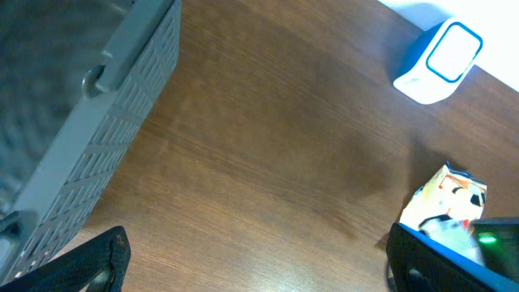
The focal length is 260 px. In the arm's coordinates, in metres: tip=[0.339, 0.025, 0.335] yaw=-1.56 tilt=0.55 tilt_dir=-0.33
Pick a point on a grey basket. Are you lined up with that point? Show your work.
Grey basket: at (51, 191)
Spot straight below the gripper: (216, 178)
Offset right in the picture ≈ -0.103 m
Offset up in the picture ≈ 0.010 m, after correcting for the viewing angle (in raw pixels, the point is below the landing spot)
Picture right, in the arm's axes = (cos(yaw), sin(yaw)) = (cos(-1.56), sin(-1.56)) = (0.011, -1.000)
Picture up, in the arm's axes = (-sin(yaw), cos(yaw)) = (1.000, 0.011)
Move = offset right * picture right + offset up * picture up = -0.103 * (0.011, -1.000) + 0.010 * (1.000, 0.011) = (0.009, 0.103) m
Target = tip + move = (0.339, 0.025) + (0.009, 0.103) = (0.348, 0.128) m
Length of the move = sqrt(0.009^2 + 0.103^2) = 0.103 m
Lined up (within 0.02 m)? 0.103 >= 0.02, so no
